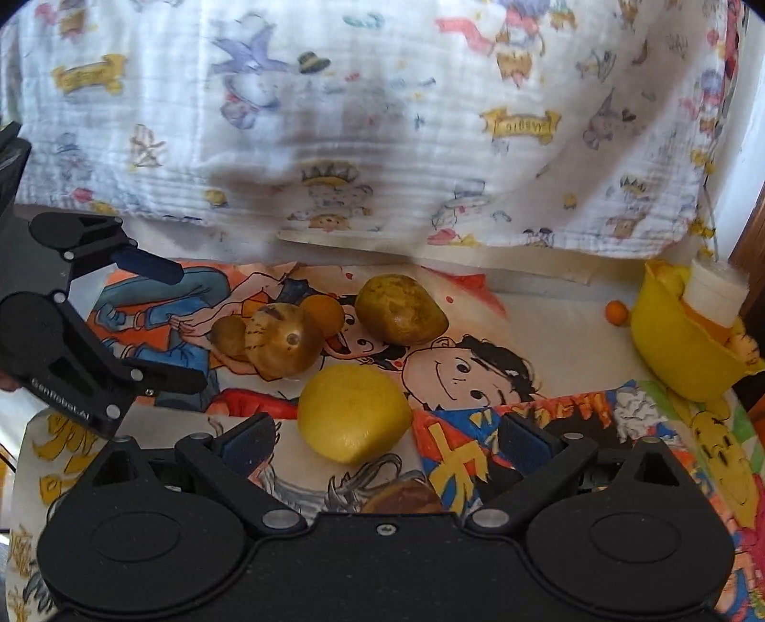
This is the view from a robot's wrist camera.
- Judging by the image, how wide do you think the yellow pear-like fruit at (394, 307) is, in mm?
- 52 mm
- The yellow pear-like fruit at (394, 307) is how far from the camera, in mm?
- 255 mm
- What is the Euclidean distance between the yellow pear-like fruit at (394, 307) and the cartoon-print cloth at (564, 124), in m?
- 0.197 m
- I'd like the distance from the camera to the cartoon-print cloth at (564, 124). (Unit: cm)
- 21.6 cm
